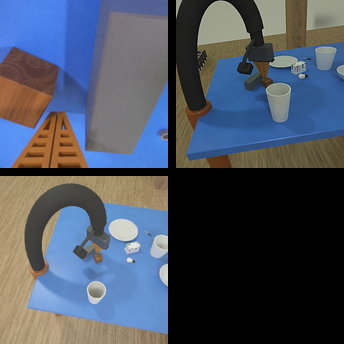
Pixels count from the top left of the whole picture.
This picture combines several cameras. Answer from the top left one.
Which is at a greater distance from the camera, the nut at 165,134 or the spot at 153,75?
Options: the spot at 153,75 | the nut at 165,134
the nut at 165,134
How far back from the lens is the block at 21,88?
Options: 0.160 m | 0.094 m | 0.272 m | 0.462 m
0.094 m
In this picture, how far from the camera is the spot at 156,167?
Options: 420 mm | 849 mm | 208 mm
208 mm
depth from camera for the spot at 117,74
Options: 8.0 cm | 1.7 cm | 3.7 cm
8.0 cm
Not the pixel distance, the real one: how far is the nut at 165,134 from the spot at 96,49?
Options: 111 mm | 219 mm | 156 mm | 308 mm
111 mm
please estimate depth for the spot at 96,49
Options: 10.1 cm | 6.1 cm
10.1 cm
